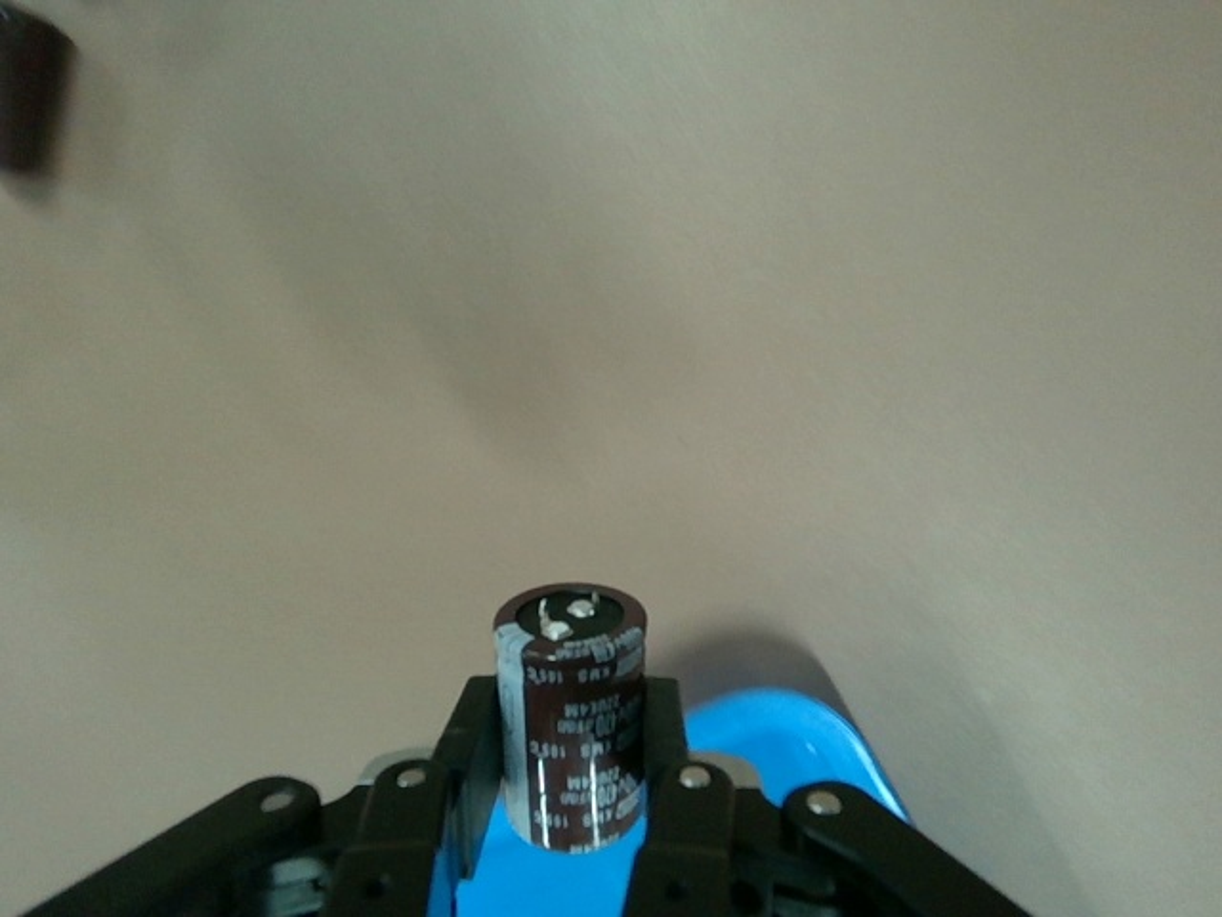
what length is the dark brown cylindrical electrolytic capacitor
52 mm

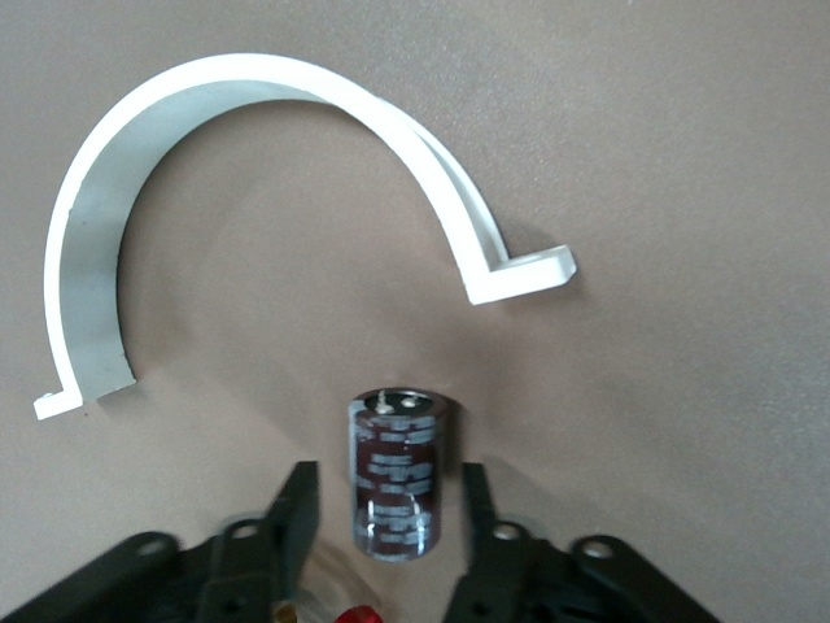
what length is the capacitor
51 mm

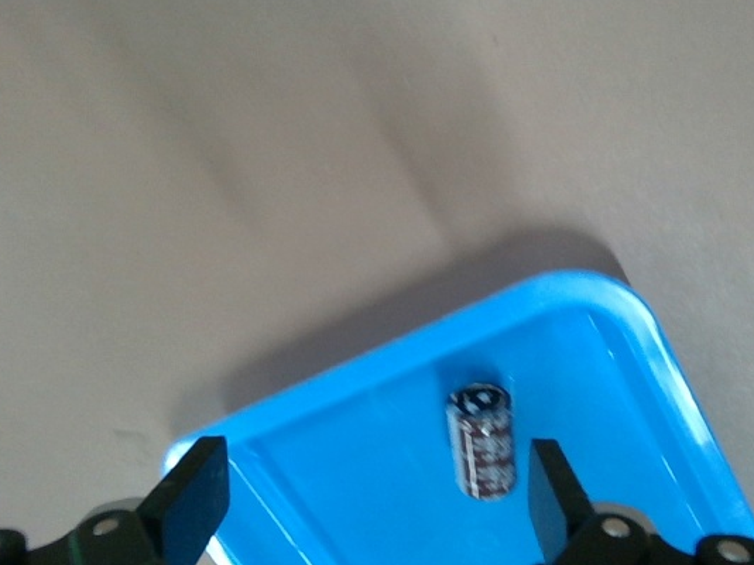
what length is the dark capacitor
55 mm

